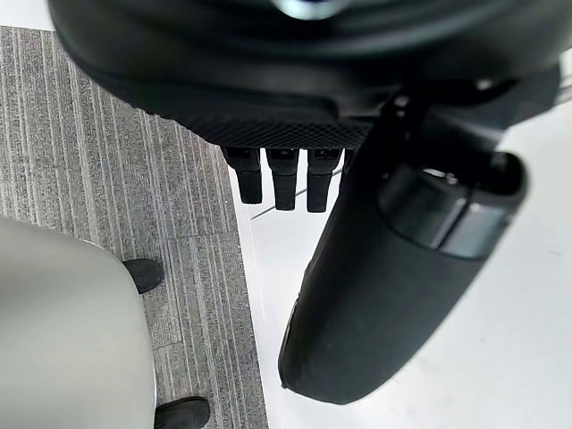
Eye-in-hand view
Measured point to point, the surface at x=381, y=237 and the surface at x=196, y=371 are 66.6 centimeters apart.
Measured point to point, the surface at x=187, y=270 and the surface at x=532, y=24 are 63.4 centimeters apart.
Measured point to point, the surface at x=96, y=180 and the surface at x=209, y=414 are 55.2 centimeters apart.
